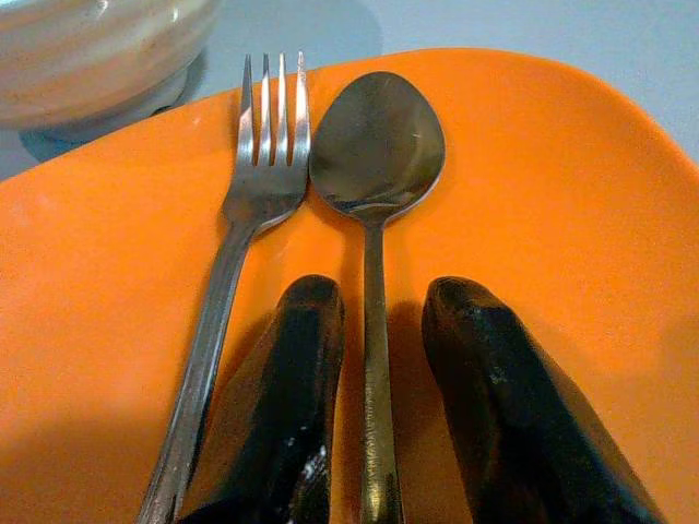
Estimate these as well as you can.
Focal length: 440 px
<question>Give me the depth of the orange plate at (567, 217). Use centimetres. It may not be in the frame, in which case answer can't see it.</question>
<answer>11.7 centimetres</answer>
